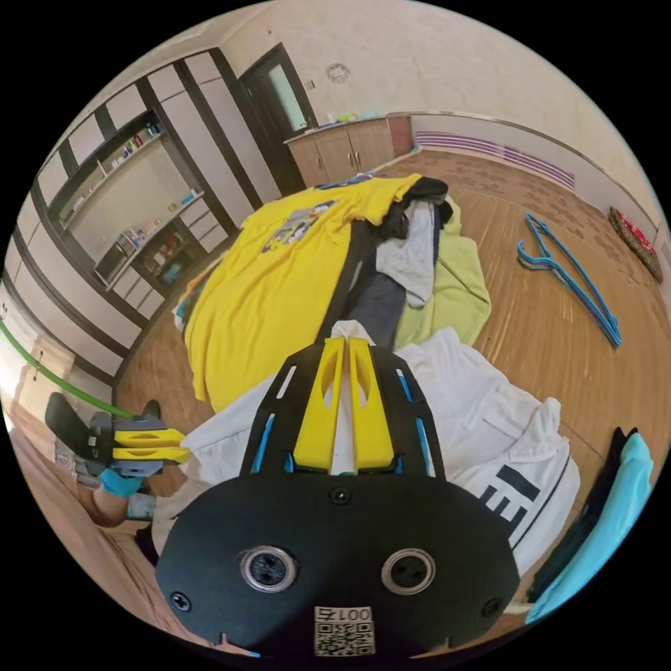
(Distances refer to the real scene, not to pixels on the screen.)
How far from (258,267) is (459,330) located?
1.403 feet

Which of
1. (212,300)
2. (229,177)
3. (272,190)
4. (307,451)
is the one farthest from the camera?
(272,190)

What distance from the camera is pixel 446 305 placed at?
31.7 cm

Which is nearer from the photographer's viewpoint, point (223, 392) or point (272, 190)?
point (223, 392)

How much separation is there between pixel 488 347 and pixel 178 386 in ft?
6.49

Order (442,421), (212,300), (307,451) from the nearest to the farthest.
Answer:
(307,451) < (442,421) < (212,300)

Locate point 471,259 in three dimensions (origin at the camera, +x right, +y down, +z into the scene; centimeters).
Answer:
(25.2, -15.1, 29.8)

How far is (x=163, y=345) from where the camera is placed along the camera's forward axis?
1747 millimetres

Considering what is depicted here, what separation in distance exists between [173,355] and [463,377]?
7.426 ft

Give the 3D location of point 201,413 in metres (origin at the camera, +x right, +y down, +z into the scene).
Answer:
(-0.954, 0.512, 1.133)

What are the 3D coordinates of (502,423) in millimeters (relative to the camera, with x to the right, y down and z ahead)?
(228, 114, 197)

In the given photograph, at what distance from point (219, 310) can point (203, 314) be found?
0.289 ft

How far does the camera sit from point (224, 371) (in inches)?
13.44

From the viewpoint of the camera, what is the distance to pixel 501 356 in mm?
250

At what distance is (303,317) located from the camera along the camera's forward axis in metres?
0.33

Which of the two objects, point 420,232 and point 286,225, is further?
point 286,225

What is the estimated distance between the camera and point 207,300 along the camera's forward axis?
0.46 metres

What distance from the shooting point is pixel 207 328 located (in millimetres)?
390

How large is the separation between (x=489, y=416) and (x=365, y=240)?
361 millimetres

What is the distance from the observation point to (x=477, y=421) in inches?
8.30

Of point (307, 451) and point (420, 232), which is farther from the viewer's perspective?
point (420, 232)

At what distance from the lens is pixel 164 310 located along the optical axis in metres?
2.11

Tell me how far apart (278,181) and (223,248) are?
52.88 inches
